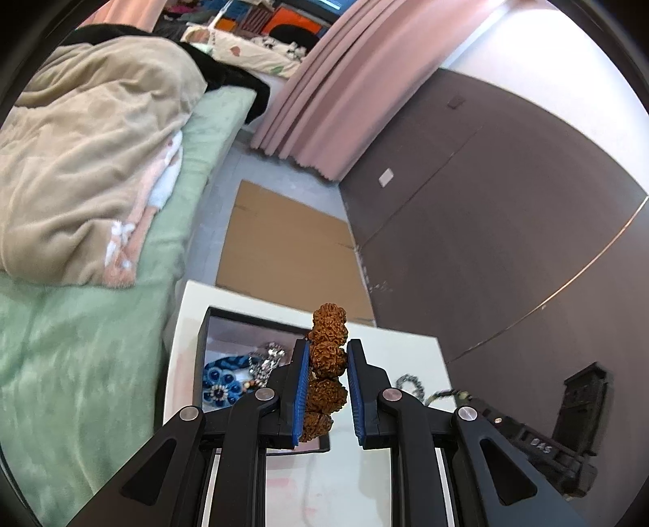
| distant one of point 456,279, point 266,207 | point 266,207 |
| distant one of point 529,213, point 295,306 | point 295,306 |
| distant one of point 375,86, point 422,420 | point 375,86 |
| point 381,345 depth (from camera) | 36.4cm |
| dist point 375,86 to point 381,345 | 147.5cm |
